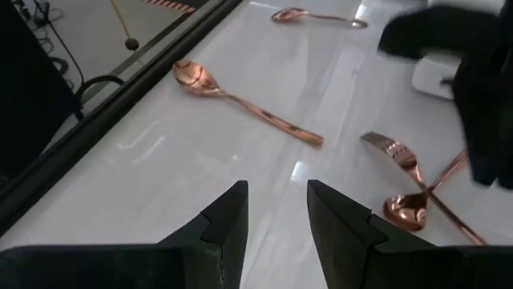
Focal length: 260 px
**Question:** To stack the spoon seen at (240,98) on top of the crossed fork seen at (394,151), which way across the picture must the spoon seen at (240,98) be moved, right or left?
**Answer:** right

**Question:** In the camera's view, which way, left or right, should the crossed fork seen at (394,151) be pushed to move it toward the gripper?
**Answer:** left

